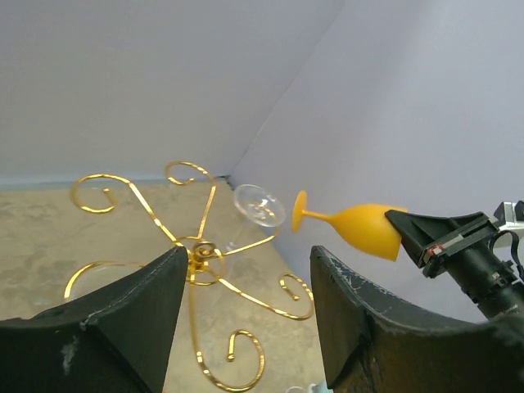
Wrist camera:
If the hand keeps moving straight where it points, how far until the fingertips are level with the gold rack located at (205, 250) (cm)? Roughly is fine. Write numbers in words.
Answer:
Nine centimetres
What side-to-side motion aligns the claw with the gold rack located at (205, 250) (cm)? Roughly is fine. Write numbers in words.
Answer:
Five centimetres left
